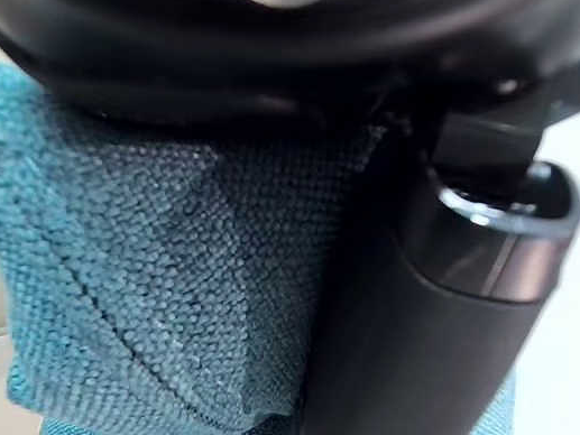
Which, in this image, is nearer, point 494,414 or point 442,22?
point 442,22

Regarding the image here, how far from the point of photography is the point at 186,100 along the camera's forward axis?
0.053 m

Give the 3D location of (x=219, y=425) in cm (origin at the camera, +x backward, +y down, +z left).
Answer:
(-7.0, 4.5, 1.5)

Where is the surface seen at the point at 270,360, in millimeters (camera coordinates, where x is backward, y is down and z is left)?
(-63, 28, 4)

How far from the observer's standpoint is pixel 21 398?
60 millimetres

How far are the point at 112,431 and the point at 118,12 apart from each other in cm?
7.2

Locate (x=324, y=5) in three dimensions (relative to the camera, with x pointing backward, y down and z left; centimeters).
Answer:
(-4.4, -2.7, -0.4)

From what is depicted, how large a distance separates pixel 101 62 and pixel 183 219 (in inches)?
0.99

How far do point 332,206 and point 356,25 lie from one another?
27 mm

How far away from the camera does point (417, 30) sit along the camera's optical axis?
4.7 cm

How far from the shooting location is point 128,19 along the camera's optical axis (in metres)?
0.045

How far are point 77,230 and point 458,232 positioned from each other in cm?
5.7

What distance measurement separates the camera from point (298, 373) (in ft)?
0.218

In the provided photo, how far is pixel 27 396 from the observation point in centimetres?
5.9

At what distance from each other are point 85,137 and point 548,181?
74mm

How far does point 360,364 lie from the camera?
5.6 centimetres

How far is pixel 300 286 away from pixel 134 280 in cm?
2.8

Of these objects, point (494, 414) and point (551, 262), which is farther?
point (494, 414)

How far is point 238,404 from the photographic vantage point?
0.216 ft

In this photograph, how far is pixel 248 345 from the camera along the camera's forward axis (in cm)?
6.1
